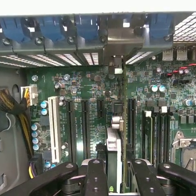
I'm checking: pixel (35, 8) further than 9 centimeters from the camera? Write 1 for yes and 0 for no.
0
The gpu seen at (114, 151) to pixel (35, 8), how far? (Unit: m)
About 0.103 meters apart.
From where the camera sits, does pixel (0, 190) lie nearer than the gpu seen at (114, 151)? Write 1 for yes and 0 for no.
0
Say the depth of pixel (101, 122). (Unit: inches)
Its depth is about 8.6 inches.
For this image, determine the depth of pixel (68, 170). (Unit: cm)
That's 9.4 centimeters.
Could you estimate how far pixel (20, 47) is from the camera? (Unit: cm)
Depth: 10.4 centimeters.
